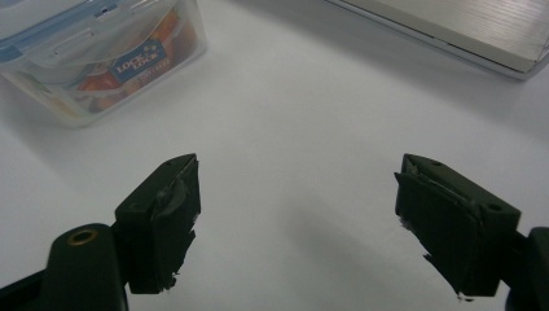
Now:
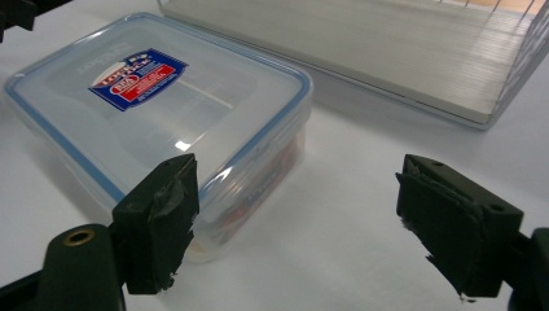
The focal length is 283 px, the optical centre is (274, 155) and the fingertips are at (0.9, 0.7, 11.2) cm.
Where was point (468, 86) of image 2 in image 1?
[510, 26]
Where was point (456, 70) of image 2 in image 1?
[497, 7]
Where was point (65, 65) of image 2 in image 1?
out of view
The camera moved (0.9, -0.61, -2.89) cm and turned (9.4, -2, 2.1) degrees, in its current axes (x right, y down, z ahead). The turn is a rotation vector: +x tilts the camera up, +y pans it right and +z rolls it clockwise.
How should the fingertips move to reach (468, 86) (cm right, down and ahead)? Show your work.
In image 1: (510, 26)
Lens distortion: small
Without the rotation = (510, 26) rotated by (-9.4, 2, -2.1) degrees = (508, 68)
Parallax in x = 508 - 468 = 40 px
Pixels from centre = 508 - 274 = 234 px
Depth = (focal length × move right - pixels from centre × move ahead) / parallax = (283 × 0.9 - 234 × (-2.89)) / 40 = (254.7 - (-676.26)) / 40 = 930.96 / 40 = 23.3 cm
Right of the camera ≈ 16.2 cm
Down from the camera ≈ -5.8 cm
From the fingertips = (right, down, depth) - fingertips = (16.2, -5.8, 23.3) - (0.9, 0.7, 11.2) = (15.3, -6.5, 12.1) cm
Is that point where the fingertips would close? no
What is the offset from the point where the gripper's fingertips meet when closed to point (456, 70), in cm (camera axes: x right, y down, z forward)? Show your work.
In image 1: (497, 7)
Lens distortion: small
Without the rotation = (497, 7) rotated by (-9.4, 2, -2.1) degrees = (492, 51)
Parallax in x = 492 - 456 = 36 px
Pixels from centre = 492 - 274 = 218 px
Depth = (focal length × move right - pixels from centre × move ahead) / parallax = (283 × 0.9 - 218 × (-2.89)) / 36 = (254.7 - (-630.02)) / 36 = 884.72 / 36 = 24.6 cm
Right of the camera ≈ 16.1 cm
Down from the camera ≈ -7.4 cm
From the fingertips = (right, down, depth) - fingertips = (16.1, -7.4, 24.6) - (0.9, 0.7, 11.2) = (15.2, -8.1, 13.4) cm
Is that point where the fingertips would close? no
